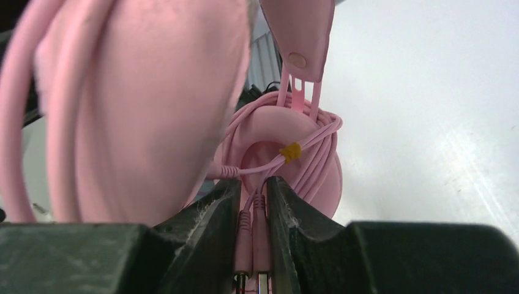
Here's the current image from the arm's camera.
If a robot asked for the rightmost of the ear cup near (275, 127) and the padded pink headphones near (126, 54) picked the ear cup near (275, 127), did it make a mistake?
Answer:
No
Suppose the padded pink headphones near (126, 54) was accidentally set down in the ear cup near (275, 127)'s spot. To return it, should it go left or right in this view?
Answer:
Left
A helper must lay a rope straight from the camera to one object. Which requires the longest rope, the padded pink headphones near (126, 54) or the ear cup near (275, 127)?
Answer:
The ear cup
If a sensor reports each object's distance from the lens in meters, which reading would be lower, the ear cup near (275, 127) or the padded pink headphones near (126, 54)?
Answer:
The padded pink headphones
